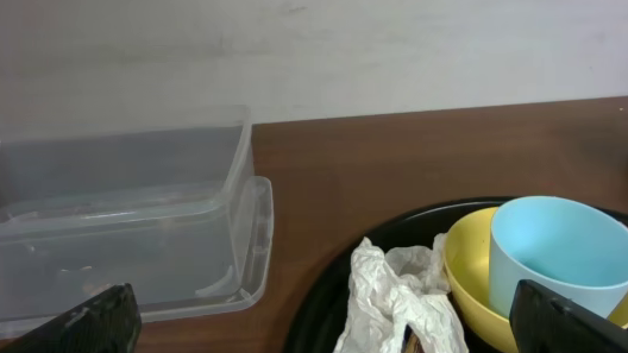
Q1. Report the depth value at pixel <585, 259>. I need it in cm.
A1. approx. 24.4 cm

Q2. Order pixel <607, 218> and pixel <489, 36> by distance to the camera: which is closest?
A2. pixel <607, 218>

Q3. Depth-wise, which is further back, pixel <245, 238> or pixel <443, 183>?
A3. pixel <443, 183>

